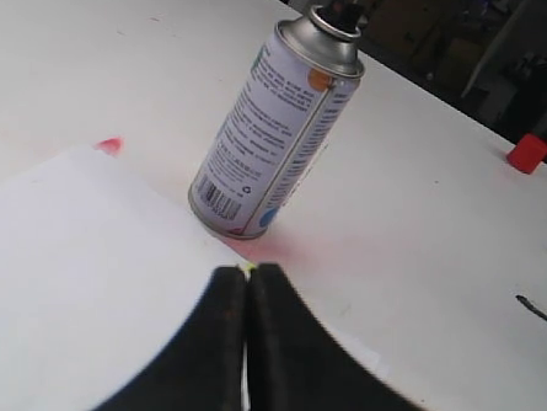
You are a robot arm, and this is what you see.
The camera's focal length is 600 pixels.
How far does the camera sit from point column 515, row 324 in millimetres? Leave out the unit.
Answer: 478
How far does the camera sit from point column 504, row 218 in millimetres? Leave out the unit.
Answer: 611
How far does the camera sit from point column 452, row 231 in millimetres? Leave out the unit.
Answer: 542
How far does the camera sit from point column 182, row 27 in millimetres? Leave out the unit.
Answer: 611
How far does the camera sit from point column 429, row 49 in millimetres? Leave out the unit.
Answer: 3576
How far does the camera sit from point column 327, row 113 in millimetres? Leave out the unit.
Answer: 338
